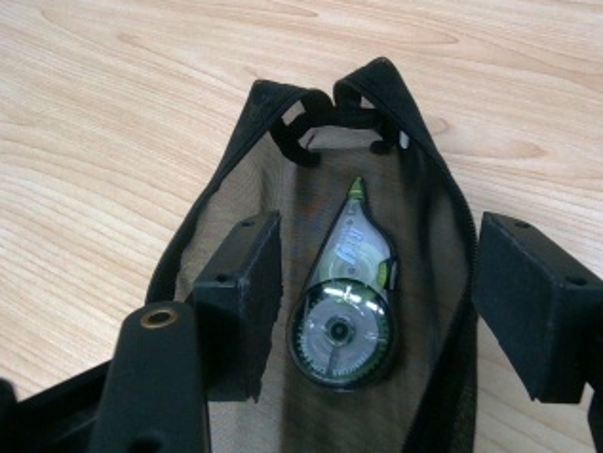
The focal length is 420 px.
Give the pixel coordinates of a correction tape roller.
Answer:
[349, 305]

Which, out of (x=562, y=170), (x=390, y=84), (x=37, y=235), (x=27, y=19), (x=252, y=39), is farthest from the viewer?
(x=27, y=19)

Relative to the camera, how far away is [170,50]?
303 mm

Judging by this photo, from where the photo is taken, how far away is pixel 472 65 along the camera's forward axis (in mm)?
235

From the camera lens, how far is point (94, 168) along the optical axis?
27.3 centimetres

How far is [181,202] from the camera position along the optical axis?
0.245 meters

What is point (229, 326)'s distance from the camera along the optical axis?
0.072 m

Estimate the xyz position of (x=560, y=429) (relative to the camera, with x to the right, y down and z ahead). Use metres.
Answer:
(0.103, 0.081, 0.155)

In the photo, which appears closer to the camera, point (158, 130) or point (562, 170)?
point (562, 170)

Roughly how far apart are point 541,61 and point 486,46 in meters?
0.033

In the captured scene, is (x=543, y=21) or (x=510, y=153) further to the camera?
(x=543, y=21)

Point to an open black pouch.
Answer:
[223, 200]

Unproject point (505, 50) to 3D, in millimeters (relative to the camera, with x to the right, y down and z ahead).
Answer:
(120, -104, 234)

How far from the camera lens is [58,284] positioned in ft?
0.798

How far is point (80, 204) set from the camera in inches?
10.36

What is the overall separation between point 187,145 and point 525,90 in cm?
20.1

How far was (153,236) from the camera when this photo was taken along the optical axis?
0.240 metres

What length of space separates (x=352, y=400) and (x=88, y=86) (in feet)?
0.915

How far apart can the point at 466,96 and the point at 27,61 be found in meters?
0.328
